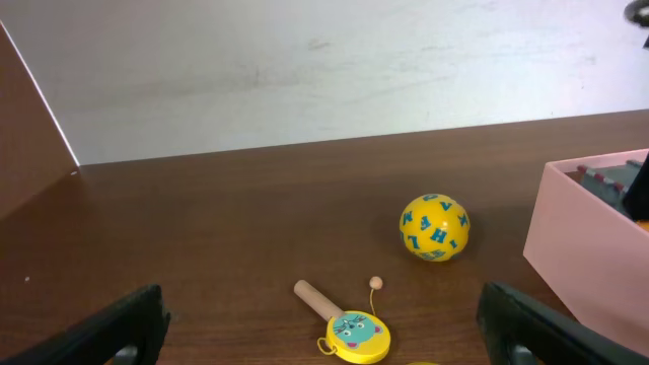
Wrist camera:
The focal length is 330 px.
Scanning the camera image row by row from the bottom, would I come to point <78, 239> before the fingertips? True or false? False.
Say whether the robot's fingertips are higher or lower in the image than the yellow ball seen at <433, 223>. Lower.
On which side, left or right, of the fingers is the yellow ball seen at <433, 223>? Right.
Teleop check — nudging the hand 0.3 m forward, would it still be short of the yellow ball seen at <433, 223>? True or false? False.
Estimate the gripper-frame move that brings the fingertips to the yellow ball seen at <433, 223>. Right: 0.102 m, down: 0.101 m, forward: 0.195 m.
